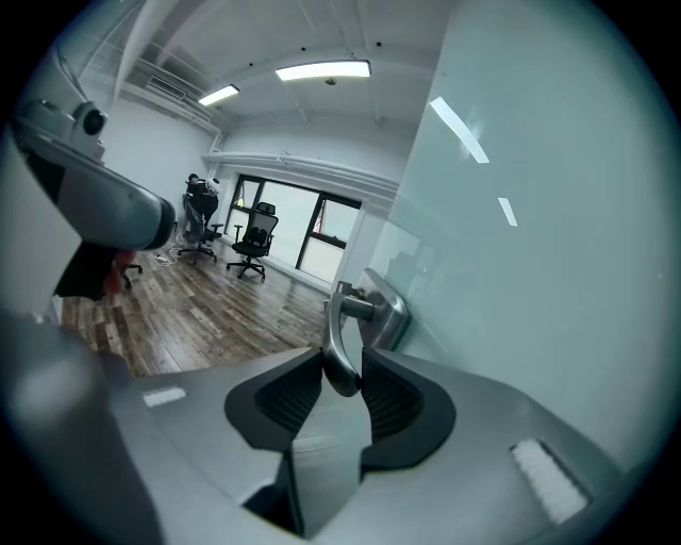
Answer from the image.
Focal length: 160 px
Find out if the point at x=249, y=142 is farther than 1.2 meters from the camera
yes
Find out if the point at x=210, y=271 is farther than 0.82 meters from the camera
yes
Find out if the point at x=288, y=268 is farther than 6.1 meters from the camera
no
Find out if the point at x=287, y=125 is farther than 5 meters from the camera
no
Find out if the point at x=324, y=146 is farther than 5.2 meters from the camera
no
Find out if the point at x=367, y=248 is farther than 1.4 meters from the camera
yes
